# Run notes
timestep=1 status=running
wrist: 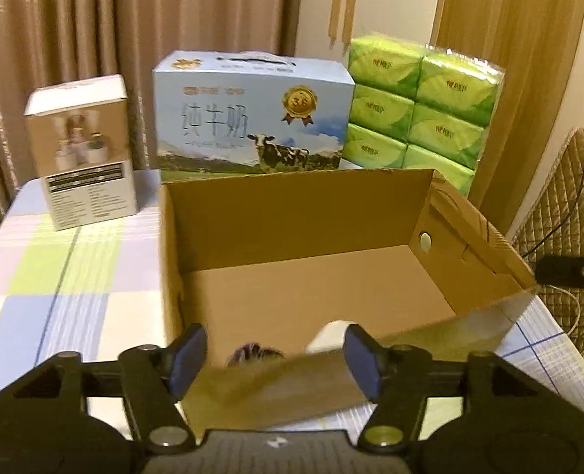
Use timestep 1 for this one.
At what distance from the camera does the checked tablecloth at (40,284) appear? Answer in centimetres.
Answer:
37.9 cm
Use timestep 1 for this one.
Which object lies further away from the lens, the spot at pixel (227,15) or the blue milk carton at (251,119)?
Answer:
The spot at pixel (227,15)
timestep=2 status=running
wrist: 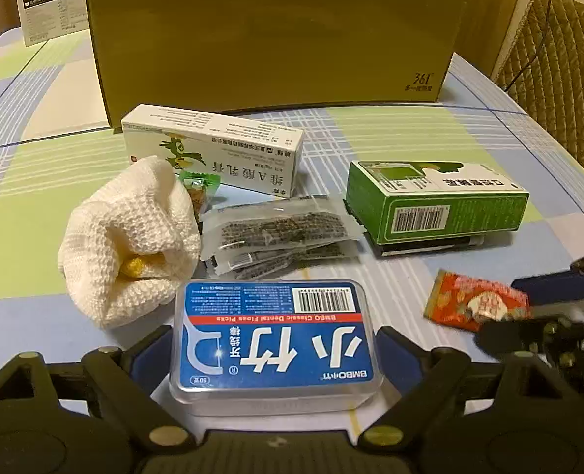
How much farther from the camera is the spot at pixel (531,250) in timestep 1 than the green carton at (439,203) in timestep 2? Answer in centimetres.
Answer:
65.3 cm
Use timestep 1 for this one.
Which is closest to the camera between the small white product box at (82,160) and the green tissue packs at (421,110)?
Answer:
The small white product box
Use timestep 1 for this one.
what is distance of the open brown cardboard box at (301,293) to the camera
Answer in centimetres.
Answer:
42.7 cm
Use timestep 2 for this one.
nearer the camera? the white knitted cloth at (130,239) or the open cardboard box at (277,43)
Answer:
The white knitted cloth
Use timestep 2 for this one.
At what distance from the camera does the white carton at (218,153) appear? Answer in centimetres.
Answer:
23.0 cm
